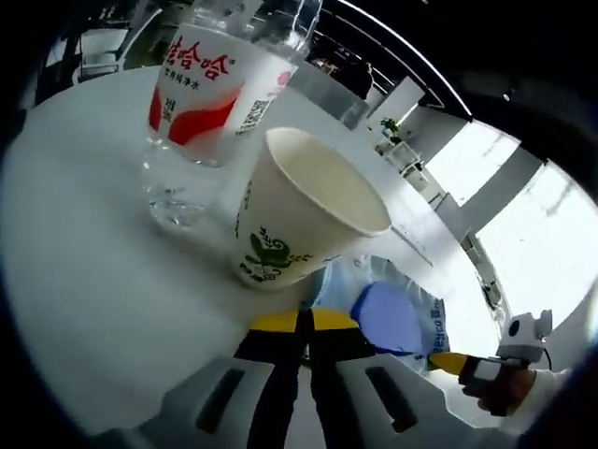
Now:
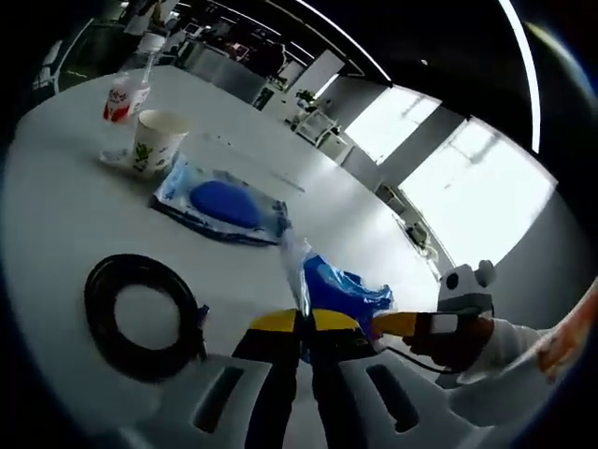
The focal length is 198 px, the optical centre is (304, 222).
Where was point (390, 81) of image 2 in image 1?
[470, 116]
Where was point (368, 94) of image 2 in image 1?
[449, 127]
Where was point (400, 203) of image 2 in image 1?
[477, 254]
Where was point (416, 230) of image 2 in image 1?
[492, 291]
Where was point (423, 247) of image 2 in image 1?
[495, 308]
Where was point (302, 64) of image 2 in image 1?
[382, 90]
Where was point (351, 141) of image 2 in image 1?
[432, 179]
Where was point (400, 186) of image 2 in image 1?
[477, 234]
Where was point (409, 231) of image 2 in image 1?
[486, 290]
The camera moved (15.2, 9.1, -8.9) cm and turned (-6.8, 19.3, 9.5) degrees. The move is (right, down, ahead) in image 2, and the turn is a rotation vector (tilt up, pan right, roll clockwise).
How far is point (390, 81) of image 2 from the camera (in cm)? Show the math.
In image 1: (470, 116)
Lens distortion: too large to triangulate
Depth by eye ≈ 336.9 cm
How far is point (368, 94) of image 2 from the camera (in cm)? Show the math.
In image 1: (449, 127)
Lens distortion: too large to triangulate
Depth by eye ≈ 396.9 cm
